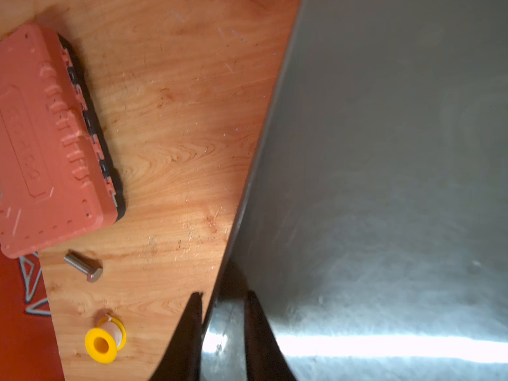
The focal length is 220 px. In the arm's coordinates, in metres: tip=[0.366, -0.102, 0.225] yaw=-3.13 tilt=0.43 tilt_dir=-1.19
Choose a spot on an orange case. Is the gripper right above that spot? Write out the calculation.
Orange case: at (19, 98)
Spot straight below the gripper: (223, 302)
Error right in the picture ≈ -0.293 m
Error up in the picture ≈ 0.137 m
Picture right, in the arm's axes = (cos(yaw), sin(yaw)) = (cos(-3.13), sin(-3.13)) = (-1.000, -0.012)
Picture up, in the arm's axes = (-sin(yaw), cos(yaw)) = (0.012, -1.000)
Move = error right × picture right + error up × picture up = -0.293 × (-1.000, -0.012) + 0.137 × (0.012, -1.000) = (0.295, -0.133) m
Goal = tip + move = (0.366, -0.102) + (0.295, -0.133) = (0.661, -0.235) m
Length of the move = √(0.295² + (-0.133)²) = 0.324 m
Lined up (within 0.02 m)? 0.324 ≥ 0.02, so no
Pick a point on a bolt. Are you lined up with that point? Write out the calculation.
Bolt: at (93, 271)
Spot straight below the gripper: (223, 302)
Error right in the picture ≈ -0.244 m
Error up in the picture ≈ -0.102 m (measured parallel to the ground, though from here the point appears above the landing spot)
Picture right, in the arm's axes = (cos(yaw), sin(yaw)) = (cos(-3.13), sin(-3.13)) = (-1.000, -0.012)
Picture up, in the arm's axes = (-sin(yaw), cos(yaw)) = (0.012, -1.000)
Move = error right × picture right + error up × picture up = -0.244 × (-1.000, -0.012) + (-0.102) × (0.012, -1.000) = (0.243, 0.105) m
Goal = tip + move = (0.366, -0.102) + (0.243, 0.105) = (0.609, 0.003) m
Length of the move = √(0.243² + 0.105²) = 0.265 m
Lined up (within 0.02 m)? 0.265 ≥ 0.02, so no
